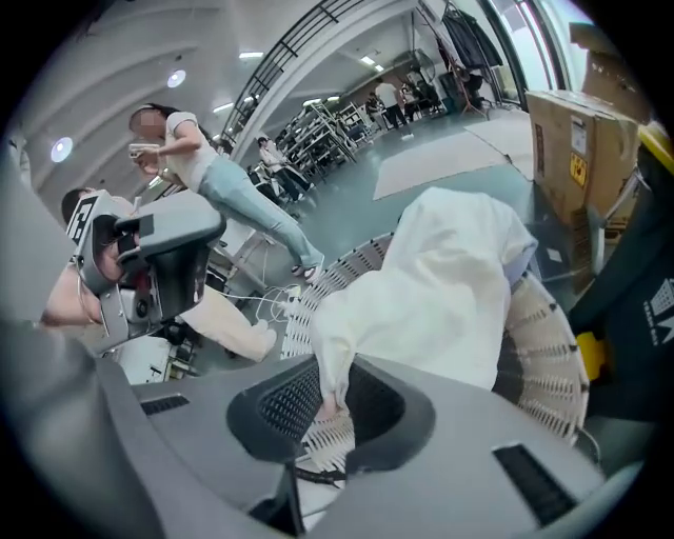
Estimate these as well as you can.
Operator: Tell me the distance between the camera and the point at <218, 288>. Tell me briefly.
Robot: I'd say 116.5 cm.
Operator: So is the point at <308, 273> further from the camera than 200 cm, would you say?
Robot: No
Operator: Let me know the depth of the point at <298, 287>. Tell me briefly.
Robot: 117.1 cm or so.
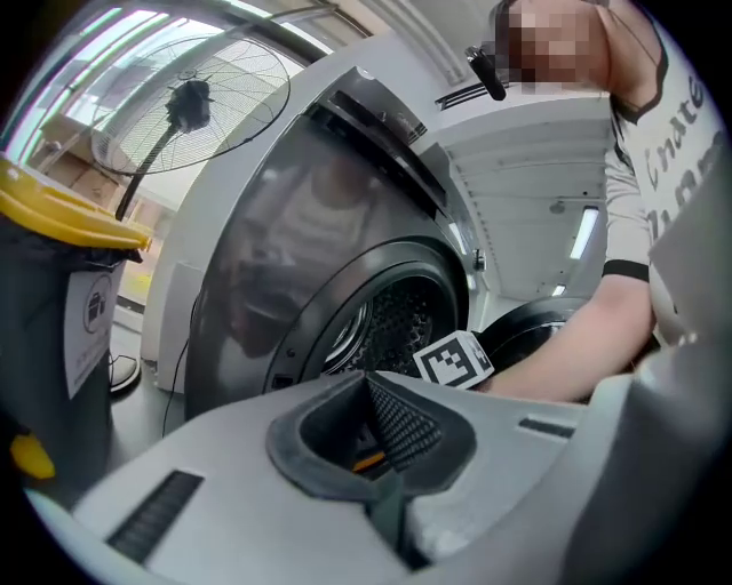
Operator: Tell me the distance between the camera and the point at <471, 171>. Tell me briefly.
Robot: I'd say 186.2 cm.
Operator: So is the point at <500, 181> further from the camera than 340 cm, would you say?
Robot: No
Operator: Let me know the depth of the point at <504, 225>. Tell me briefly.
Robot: 250.5 cm or so.
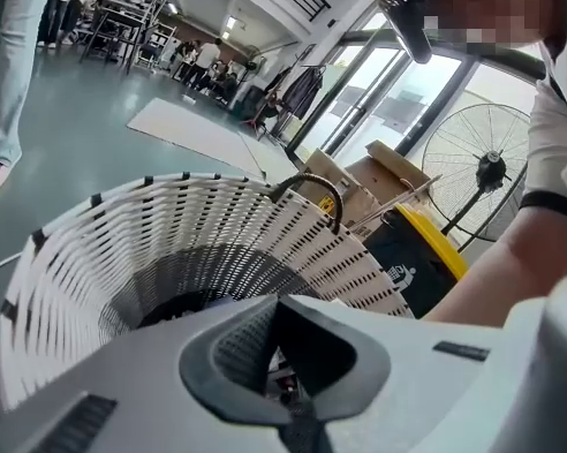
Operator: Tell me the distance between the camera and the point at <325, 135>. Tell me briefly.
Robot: I'd say 229.6 cm.
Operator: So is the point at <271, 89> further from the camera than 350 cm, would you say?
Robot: No
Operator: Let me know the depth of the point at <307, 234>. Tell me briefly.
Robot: 32.1 cm or so.
